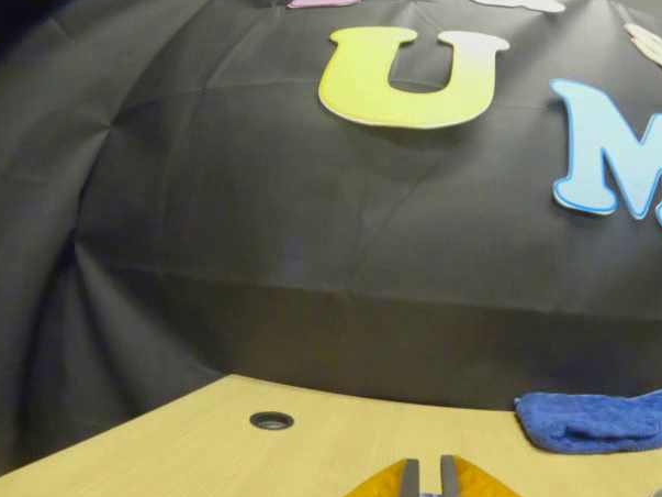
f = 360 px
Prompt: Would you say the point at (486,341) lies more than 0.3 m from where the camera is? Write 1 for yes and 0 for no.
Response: 1

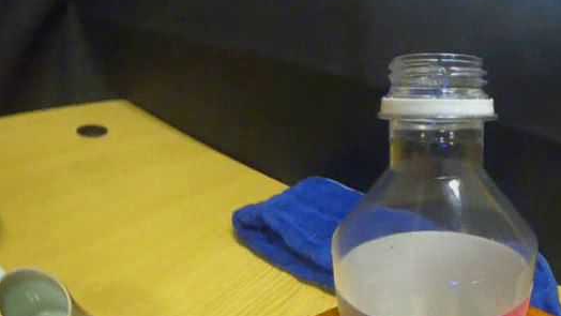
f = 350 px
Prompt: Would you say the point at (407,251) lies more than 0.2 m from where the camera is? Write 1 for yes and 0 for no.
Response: 0

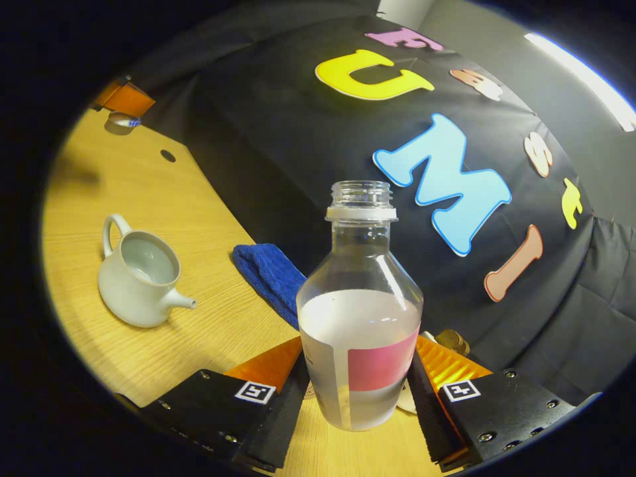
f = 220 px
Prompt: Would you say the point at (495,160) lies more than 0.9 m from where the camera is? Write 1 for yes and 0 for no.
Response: 0

